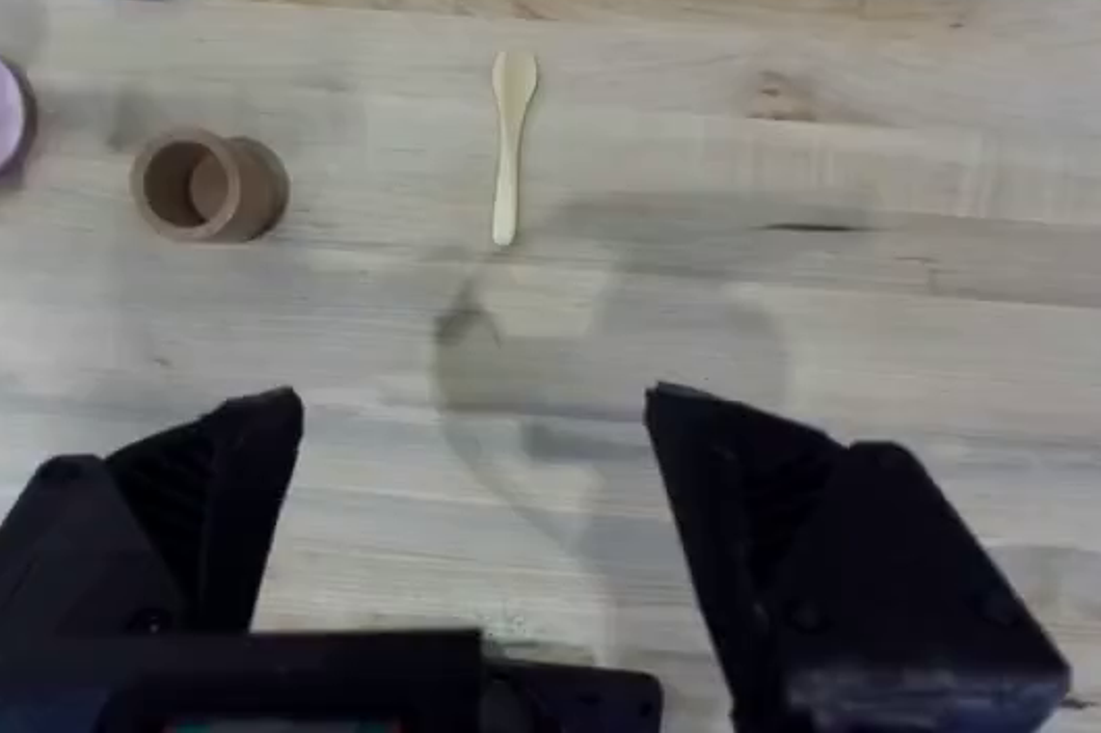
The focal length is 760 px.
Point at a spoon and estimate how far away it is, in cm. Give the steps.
Position in the image: (509, 140)
Opposite edges: (515, 52), (515, 241)
Size in the image = 241 - 52 = 189 px
Real size ~ 10.5 cm
Distance = focal length * real size / size in the image = 760 * 10.5 / 189 = 42.2 cm
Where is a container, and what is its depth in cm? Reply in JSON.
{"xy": [206, 187], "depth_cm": 44.4}
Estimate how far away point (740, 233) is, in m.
0.433
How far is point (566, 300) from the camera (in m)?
0.443
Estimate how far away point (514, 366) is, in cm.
44.9
